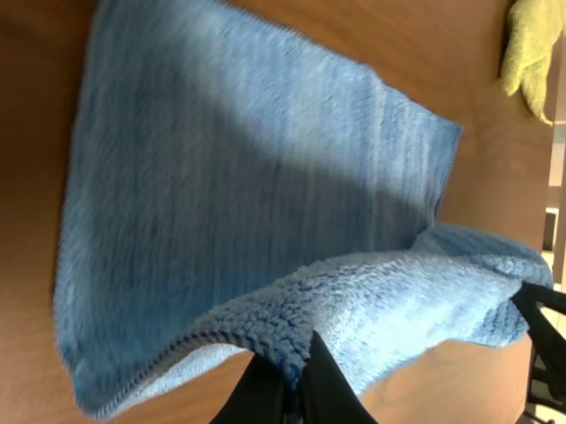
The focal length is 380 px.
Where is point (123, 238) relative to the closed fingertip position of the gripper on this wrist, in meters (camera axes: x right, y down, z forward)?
(-0.063, -0.023, 0.056)

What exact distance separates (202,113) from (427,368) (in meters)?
0.340

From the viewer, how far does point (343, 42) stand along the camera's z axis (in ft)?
0.780

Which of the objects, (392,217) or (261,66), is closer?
(261,66)

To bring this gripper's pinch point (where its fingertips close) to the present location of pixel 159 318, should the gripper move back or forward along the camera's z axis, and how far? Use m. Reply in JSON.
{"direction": "forward", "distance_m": 0.070}

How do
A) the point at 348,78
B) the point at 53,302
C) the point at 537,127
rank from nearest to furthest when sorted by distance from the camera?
the point at 53,302 → the point at 348,78 → the point at 537,127

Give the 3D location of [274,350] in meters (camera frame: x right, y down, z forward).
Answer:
(-0.002, 0.028, 0.076)

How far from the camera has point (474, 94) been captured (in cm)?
39.9

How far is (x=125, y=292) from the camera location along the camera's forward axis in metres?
0.154

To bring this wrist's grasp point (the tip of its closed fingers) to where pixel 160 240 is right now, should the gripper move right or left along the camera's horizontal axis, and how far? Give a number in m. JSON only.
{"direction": "left", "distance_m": 0.051}

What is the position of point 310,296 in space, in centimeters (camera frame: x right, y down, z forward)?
(0.8, 2.5, 11.4)

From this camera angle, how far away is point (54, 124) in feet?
0.429

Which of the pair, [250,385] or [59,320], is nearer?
[250,385]

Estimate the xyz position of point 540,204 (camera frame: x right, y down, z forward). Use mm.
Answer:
(459, -14, 673)

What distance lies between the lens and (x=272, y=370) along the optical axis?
7.1 cm

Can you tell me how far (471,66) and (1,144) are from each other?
0.408 m

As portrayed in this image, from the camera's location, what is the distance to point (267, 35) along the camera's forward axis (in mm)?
193

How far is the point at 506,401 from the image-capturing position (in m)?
0.631

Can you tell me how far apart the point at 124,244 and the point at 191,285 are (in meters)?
0.038

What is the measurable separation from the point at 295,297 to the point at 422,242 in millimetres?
222

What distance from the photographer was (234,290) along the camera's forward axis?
192mm

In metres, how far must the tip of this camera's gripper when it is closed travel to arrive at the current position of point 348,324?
0.048

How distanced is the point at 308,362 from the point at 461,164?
14.60 inches

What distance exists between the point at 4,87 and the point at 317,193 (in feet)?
0.522

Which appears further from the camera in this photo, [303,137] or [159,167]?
[303,137]

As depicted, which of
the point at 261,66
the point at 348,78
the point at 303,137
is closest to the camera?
the point at 261,66

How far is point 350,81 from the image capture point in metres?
0.246
